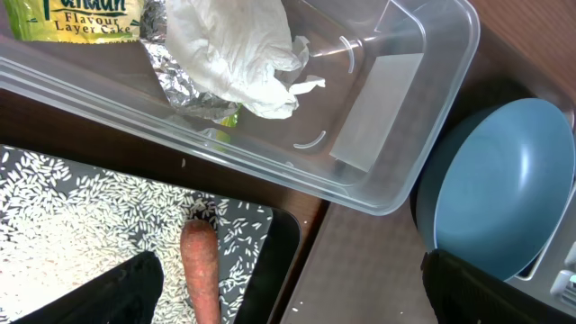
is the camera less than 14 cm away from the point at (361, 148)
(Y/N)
N
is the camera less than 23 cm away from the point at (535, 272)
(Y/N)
N
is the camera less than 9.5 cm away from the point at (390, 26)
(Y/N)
N
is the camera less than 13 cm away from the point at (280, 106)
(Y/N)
N
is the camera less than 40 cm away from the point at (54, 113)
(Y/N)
Y
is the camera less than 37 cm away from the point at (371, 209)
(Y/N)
Y
